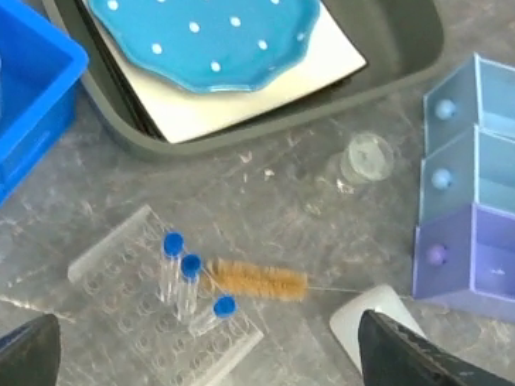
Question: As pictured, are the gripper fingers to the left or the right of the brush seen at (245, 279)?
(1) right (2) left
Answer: 2

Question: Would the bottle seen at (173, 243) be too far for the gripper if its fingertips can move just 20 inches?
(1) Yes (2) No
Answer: 2

